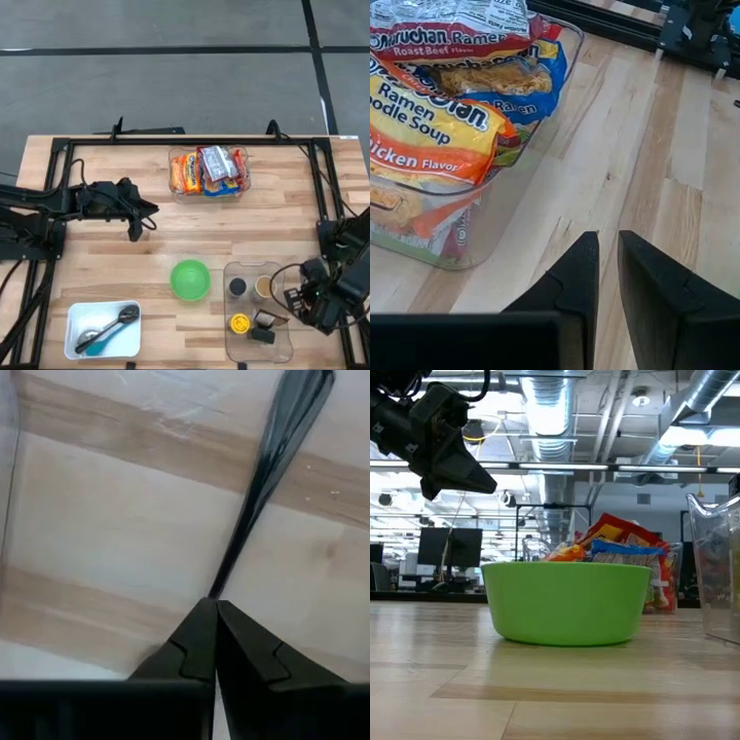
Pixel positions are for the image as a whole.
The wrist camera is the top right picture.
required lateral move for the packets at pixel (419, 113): left
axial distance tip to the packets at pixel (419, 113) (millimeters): 124
